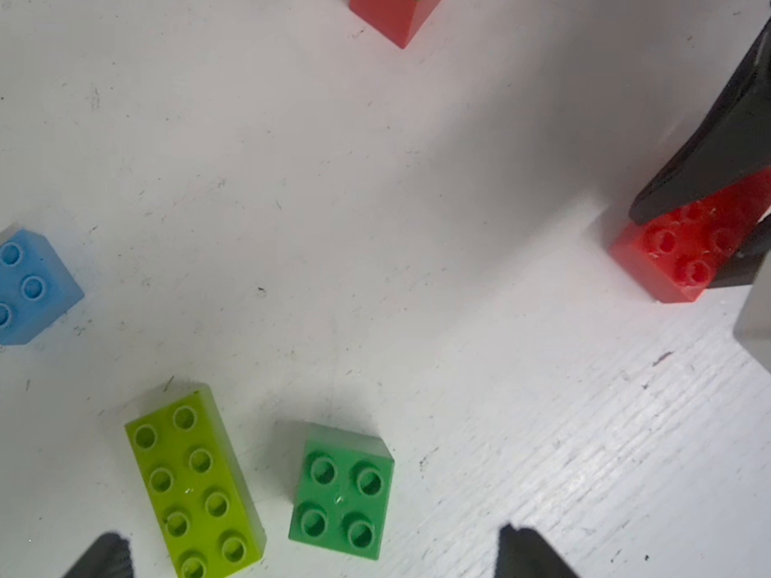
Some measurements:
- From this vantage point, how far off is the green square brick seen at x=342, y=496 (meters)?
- The camera is 0.190 meters from the green square brick seen at x=342, y=496.
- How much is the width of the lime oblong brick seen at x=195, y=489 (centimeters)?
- Something like 3.6 centimeters.
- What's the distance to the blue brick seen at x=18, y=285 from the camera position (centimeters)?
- I'd say 22.0 centimeters.
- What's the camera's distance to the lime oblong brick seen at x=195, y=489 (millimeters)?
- Looks like 209 millimeters.
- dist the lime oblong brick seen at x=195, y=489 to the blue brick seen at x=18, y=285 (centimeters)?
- Roughly 10.3 centimeters.
